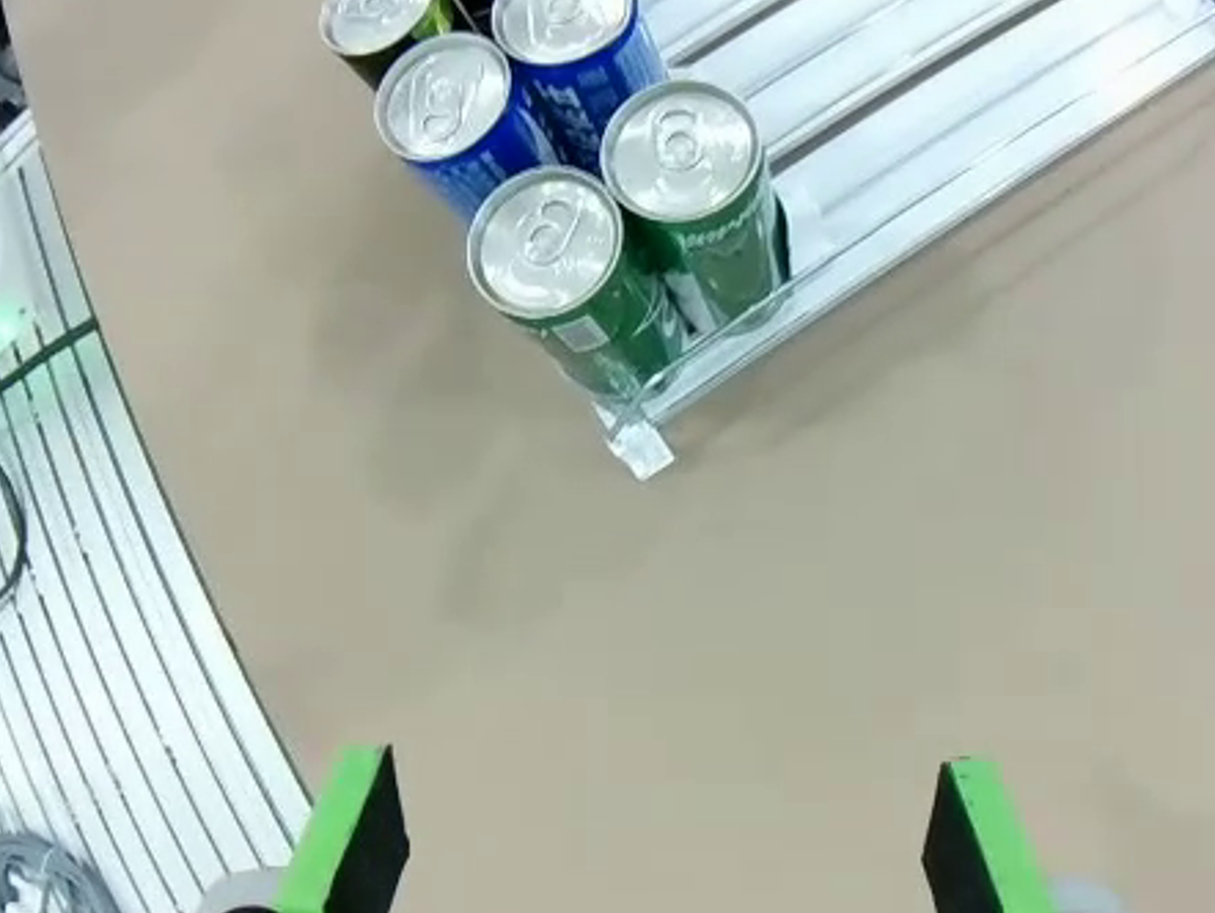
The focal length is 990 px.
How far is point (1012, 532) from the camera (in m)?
0.40
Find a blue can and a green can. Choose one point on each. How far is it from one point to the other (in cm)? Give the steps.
Blue can: at (570, 23), depth ≈ 31.9 cm
Green can: at (551, 262), depth ≈ 30.9 cm
Offset across the image ≈ 9.1 cm
Depth offset = 31.9 - 30.9 = 1.0 cm
Straight-line distance = sqrt(offset across the image^2 + depth offset^2) = sqrt(9.1^2 + 1.0^2) = 9.2 cm
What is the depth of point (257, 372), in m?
0.49
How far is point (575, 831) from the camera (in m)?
0.43
